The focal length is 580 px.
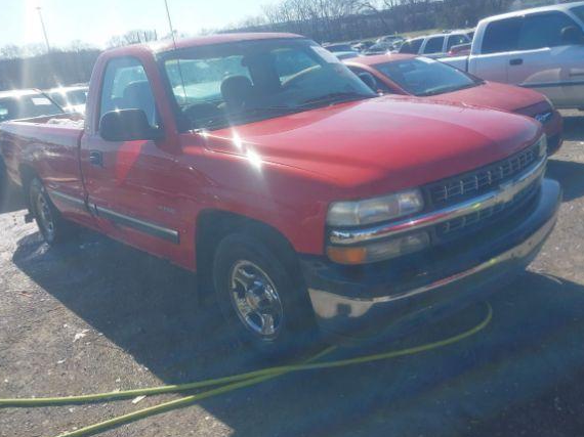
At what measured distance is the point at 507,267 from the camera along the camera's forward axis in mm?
3159

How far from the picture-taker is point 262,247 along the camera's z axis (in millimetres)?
3152

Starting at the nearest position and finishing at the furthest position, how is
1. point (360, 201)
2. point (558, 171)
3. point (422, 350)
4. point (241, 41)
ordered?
point (360, 201)
point (422, 350)
point (241, 41)
point (558, 171)

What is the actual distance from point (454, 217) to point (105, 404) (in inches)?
91.4

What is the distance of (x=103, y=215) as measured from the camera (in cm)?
481

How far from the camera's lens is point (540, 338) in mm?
3469

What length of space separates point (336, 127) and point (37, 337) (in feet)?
9.44

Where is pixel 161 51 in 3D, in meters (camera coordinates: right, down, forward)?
(-0.94, -1.20, 4.10)

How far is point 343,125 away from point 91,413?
2.27 meters

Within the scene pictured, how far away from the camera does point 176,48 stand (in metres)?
4.14

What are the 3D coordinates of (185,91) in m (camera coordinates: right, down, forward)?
(-0.73, -0.88, 3.96)

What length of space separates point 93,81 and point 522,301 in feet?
12.4

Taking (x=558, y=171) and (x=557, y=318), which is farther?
(x=558, y=171)

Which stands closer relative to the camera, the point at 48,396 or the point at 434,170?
the point at 434,170

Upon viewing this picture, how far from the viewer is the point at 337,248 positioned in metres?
2.79

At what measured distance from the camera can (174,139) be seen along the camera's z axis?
3715 mm

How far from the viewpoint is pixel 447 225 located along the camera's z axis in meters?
2.92

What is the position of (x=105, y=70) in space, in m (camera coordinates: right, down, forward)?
(-1.55, -1.23, 4.73)

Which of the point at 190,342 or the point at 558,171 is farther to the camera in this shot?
the point at 558,171

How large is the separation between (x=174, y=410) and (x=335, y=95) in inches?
96.6

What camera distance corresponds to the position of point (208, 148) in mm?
3478

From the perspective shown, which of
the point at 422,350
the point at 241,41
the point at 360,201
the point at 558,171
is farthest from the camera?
the point at 558,171

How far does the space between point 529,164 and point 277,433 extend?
2.14 metres
